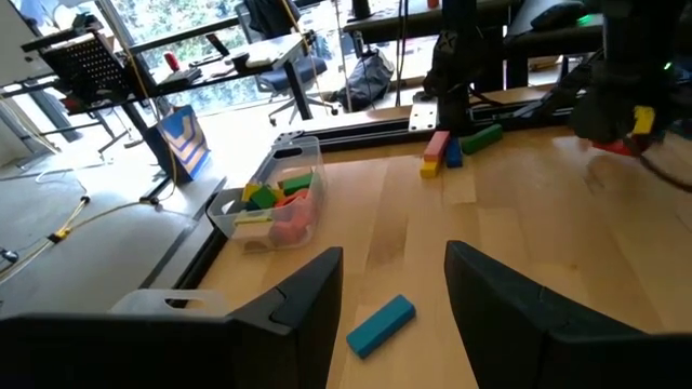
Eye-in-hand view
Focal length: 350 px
Q1. How far does the blue block at (x=393, y=317) extend at its longest?
A1. 7.6 cm

Q2. Please estimate how far the blue block at (x=393, y=317) lies from the orange block at (x=434, y=152).
A2. 29.3 cm

Q3. The blue block at (x=393, y=317) is how far from the camera?
A3. 36.0 cm

